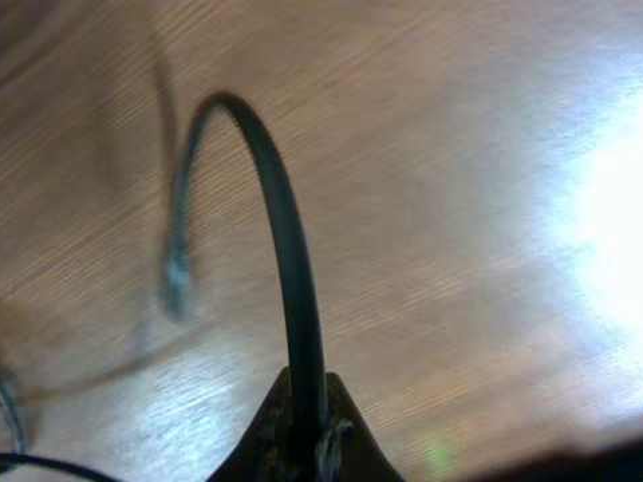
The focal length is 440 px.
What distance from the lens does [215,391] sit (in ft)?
0.805

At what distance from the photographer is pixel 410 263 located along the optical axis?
0.667ft

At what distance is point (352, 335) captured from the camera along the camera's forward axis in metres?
0.222

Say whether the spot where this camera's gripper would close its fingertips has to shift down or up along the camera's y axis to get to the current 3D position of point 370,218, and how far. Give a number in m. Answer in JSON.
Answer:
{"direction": "up", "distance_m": 0.044}

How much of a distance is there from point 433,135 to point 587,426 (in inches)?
7.10

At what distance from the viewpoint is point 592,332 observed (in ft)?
0.689

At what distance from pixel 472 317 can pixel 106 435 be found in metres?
0.231

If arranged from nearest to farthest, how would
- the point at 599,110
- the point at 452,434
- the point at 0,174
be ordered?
1. the point at 599,110
2. the point at 0,174
3. the point at 452,434

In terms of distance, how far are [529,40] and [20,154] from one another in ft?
0.733

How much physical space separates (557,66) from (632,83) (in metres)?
0.029

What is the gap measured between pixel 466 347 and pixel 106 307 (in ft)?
0.617

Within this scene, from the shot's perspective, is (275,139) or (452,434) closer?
(275,139)

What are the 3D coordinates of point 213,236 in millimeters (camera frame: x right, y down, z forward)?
(-51, -2, 206)

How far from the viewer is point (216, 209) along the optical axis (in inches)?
7.89

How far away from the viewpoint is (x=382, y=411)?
9.49 inches

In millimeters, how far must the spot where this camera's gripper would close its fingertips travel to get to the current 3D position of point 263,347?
140

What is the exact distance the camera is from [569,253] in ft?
0.640

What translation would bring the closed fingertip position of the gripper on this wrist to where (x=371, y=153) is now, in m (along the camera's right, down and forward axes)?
(0.023, -0.072, 0.089)

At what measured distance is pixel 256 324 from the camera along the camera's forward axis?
224 mm

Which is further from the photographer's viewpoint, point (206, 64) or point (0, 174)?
point (0, 174)

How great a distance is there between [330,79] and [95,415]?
0.239 meters

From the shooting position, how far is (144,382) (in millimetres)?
247

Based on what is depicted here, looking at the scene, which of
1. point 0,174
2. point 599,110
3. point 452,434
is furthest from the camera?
point 452,434

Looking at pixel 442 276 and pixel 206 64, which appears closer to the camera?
pixel 206 64

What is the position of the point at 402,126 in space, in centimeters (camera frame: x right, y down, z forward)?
(3.3, -4.7, 17.9)

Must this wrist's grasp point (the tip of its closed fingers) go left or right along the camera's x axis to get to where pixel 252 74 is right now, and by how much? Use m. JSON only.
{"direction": "left", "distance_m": 0.026}

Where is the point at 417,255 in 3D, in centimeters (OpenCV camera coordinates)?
(4.4, 0.6, 20.2)
